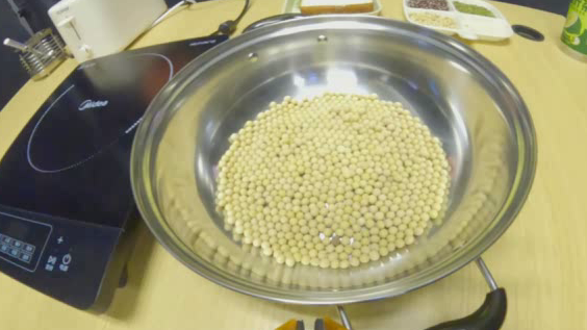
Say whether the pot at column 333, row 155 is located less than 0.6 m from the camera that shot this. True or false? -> true
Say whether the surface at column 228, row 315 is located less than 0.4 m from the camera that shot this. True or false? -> true
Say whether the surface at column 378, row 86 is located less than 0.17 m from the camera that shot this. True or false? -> false
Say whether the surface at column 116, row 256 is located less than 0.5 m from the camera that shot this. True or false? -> true
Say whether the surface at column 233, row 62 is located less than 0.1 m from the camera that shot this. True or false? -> false
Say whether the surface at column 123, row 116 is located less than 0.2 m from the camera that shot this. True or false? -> false
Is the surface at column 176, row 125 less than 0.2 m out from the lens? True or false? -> false
